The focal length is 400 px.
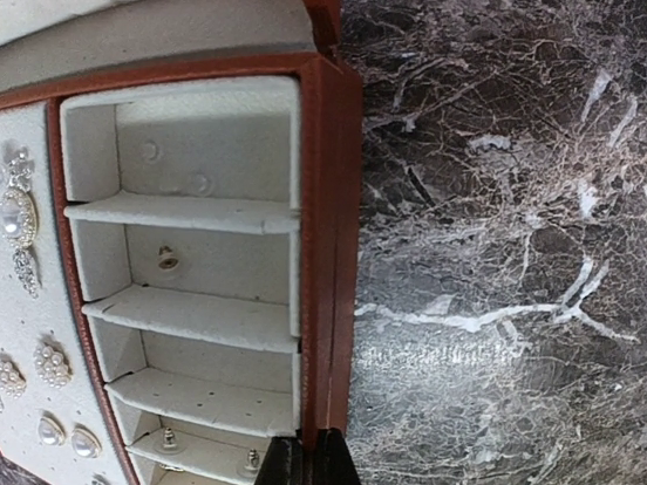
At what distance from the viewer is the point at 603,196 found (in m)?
0.133

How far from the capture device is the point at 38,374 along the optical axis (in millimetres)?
96

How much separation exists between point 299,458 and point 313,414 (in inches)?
0.44

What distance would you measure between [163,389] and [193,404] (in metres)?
0.011

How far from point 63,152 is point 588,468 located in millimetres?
276

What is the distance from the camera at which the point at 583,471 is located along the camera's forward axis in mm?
173

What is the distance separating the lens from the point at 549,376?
160 mm

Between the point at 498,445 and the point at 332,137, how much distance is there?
0.184m

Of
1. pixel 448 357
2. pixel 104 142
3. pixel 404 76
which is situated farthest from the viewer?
pixel 448 357

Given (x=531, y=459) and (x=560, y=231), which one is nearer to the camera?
(x=560, y=231)

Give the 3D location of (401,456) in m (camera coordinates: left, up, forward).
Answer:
(-0.042, -0.112, 0.188)

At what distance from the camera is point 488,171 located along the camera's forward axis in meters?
0.140

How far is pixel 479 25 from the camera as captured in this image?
0.124 m

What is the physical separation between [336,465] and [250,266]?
47 millimetres

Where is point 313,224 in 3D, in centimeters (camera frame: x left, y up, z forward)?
(0.2, 0.3, 6.7)

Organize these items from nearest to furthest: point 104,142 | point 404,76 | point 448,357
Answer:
point 104,142 → point 404,76 → point 448,357

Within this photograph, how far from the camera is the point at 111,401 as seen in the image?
9.4 centimetres

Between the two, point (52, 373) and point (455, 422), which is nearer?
point (52, 373)

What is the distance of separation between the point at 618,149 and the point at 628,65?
0.034 m

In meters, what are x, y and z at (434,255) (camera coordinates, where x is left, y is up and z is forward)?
(-0.043, -0.005, 0.154)

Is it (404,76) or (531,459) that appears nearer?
(404,76)

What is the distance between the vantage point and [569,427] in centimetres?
16.6

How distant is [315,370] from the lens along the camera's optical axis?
0.077 metres
